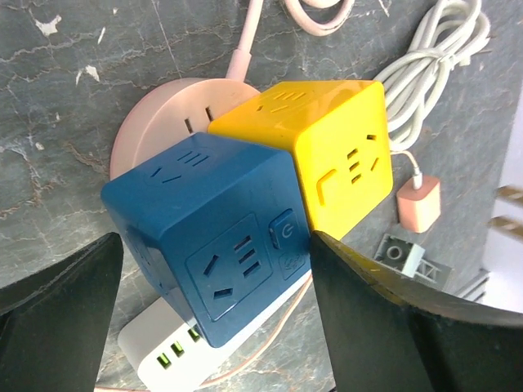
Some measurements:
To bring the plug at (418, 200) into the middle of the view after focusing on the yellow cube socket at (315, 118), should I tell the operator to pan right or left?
Right

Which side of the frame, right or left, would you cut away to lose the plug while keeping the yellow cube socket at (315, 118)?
Right

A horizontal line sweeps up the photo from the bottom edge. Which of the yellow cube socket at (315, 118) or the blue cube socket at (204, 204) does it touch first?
The blue cube socket

